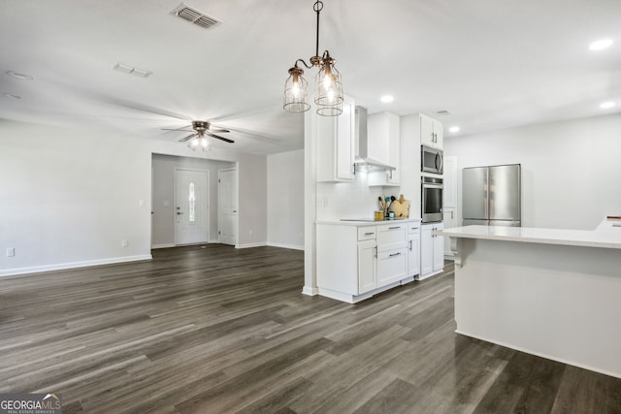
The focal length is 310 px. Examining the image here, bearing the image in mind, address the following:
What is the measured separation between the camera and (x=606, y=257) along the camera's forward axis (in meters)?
2.11

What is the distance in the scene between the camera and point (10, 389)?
191cm

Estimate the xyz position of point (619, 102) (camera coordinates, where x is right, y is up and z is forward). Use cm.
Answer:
(407, 138, 412)

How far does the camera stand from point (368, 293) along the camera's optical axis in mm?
3775

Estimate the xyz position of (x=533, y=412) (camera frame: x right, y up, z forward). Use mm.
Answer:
(1205, -1113, 1690)

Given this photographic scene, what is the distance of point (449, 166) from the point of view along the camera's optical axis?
20.8 feet

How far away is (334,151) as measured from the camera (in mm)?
3727

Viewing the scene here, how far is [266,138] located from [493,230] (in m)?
4.78

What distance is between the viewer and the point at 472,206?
5754 millimetres

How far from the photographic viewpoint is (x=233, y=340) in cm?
257

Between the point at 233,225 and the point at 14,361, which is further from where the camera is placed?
the point at 233,225

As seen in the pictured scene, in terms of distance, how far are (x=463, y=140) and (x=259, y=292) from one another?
4886 millimetres

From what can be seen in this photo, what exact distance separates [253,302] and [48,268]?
13.7ft

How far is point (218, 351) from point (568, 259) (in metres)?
2.66

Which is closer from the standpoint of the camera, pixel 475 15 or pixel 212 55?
pixel 475 15

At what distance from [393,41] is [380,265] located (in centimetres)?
244

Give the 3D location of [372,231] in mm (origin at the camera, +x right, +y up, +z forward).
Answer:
(727, -286, 3686)

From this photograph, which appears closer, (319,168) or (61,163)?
(319,168)

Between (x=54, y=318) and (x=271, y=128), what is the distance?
3.98 m

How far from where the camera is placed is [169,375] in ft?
6.75

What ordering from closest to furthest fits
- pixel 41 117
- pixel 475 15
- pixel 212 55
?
pixel 475 15 → pixel 212 55 → pixel 41 117

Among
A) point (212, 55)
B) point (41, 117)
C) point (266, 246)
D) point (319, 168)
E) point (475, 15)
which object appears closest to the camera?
point (475, 15)

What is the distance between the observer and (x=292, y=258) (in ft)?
21.1
